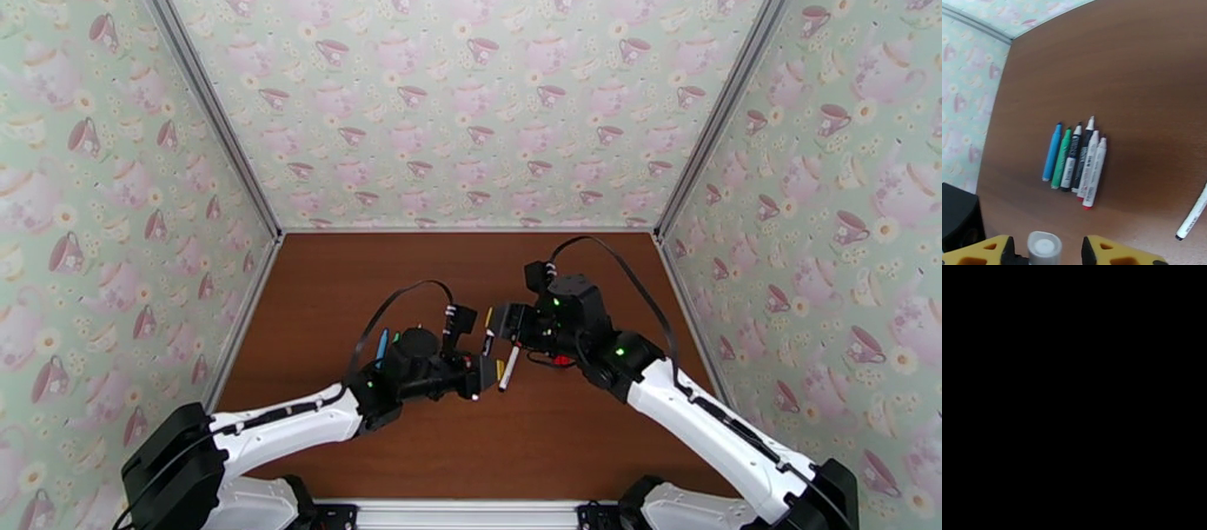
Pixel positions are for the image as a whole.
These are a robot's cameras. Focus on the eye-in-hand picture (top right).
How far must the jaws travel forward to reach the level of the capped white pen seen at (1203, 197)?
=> 3.5 in
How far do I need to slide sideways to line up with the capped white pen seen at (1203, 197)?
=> Right by 7.5 in
